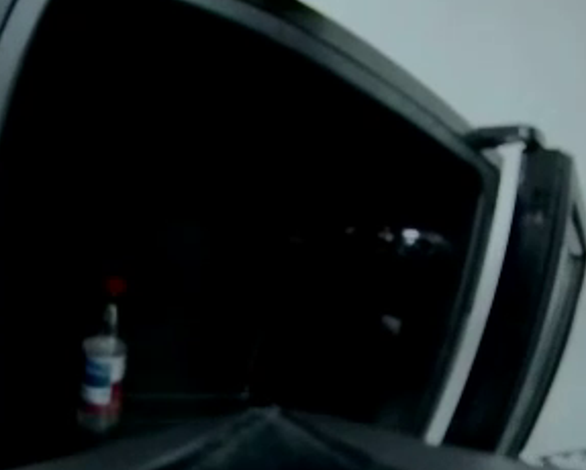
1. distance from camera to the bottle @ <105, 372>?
approximately 32.4 cm
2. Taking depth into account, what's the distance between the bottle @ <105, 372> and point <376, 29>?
approximately 79.9 cm
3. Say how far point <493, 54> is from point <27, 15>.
approximately 87.3 cm
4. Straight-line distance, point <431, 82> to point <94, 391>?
approximately 88.4 cm
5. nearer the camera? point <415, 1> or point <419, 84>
point <419, 84>
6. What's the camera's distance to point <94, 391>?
approximately 31.7 cm
